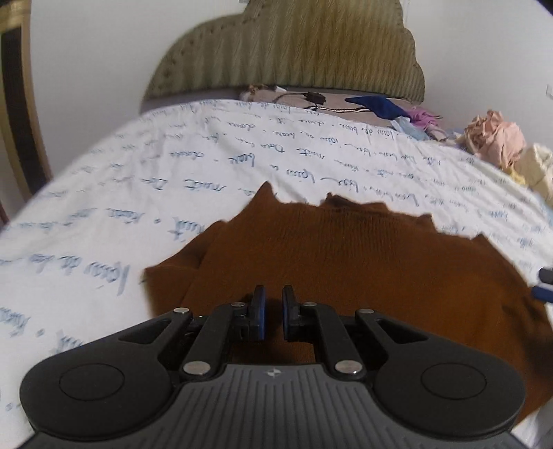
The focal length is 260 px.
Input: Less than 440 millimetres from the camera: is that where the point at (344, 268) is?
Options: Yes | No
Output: Yes
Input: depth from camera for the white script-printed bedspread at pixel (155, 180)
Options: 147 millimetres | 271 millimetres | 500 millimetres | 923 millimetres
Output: 271 millimetres
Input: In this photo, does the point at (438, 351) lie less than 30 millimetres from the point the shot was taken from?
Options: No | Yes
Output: No
